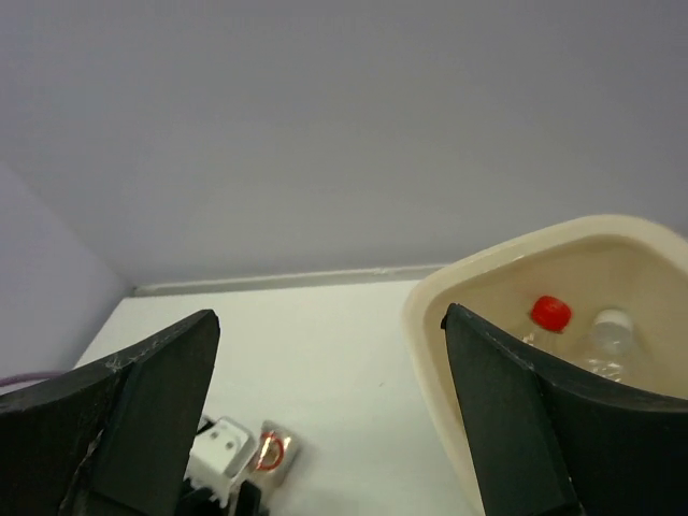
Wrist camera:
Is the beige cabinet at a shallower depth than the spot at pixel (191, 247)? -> not in view
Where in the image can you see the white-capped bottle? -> (611, 328)
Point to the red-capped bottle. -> (550, 313)
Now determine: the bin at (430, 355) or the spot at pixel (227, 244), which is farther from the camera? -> the spot at pixel (227, 244)
